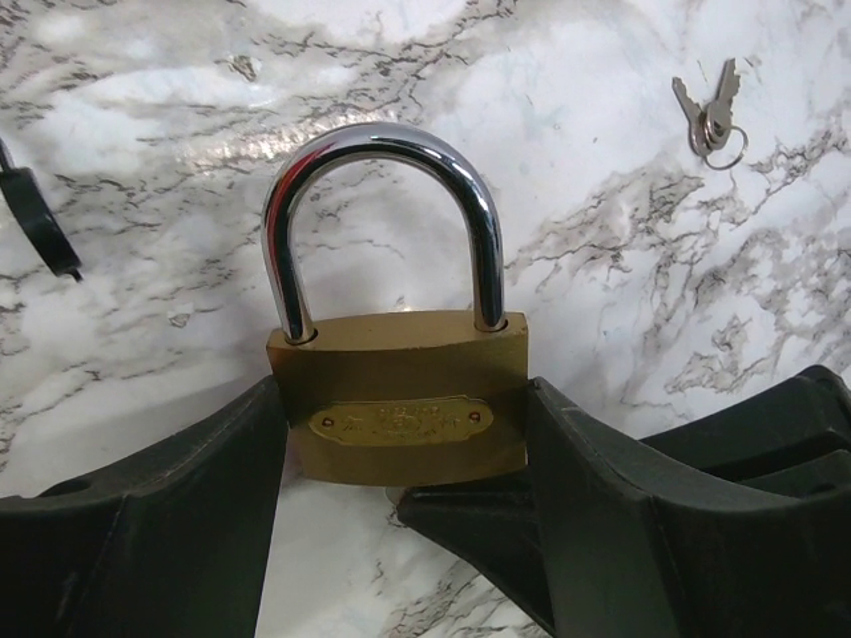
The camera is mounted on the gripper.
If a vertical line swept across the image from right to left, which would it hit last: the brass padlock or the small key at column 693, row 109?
the brass padlock

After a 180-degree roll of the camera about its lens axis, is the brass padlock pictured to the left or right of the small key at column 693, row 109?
right

